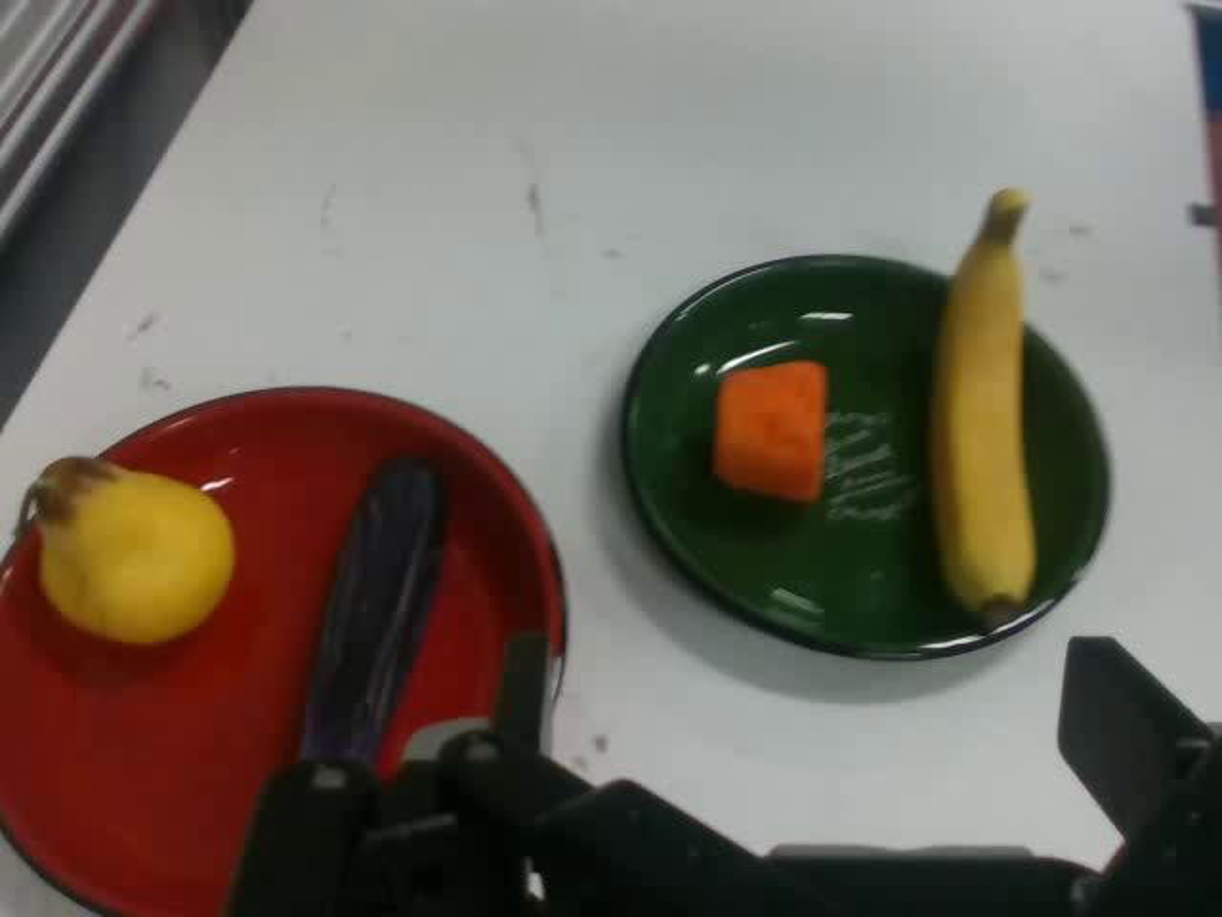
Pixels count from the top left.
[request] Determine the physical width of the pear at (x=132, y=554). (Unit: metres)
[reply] 0.090
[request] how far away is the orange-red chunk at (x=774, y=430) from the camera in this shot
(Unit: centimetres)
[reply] 49.0
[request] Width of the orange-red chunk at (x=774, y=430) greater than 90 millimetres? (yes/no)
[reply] no
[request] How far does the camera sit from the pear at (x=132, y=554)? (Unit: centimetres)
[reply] 45.0
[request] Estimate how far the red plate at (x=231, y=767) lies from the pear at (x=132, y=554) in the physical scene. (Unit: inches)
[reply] 3.7
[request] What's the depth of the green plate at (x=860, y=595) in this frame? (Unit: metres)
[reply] 0.505
